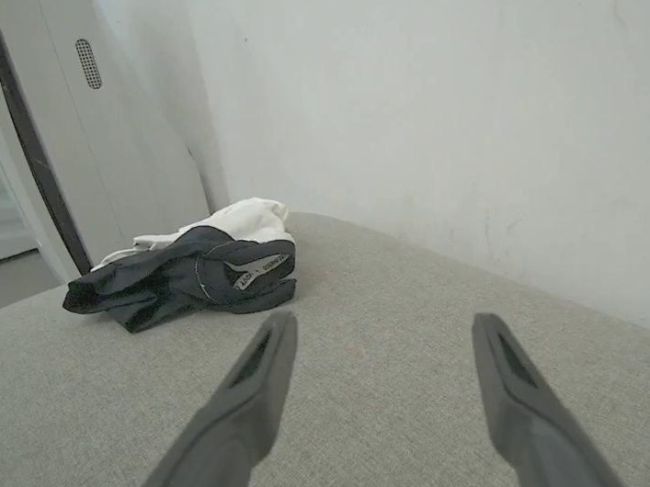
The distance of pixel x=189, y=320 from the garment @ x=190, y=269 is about 4.3 cm.
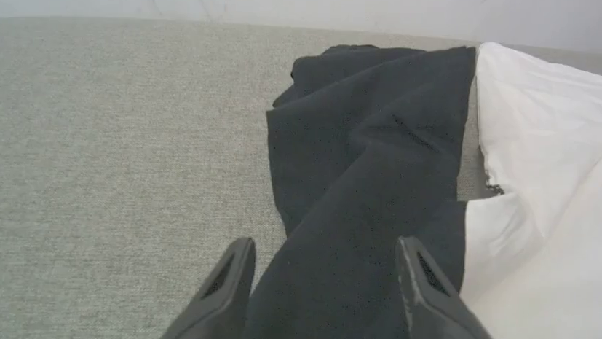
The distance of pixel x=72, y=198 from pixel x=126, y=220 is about 3.3 cm.
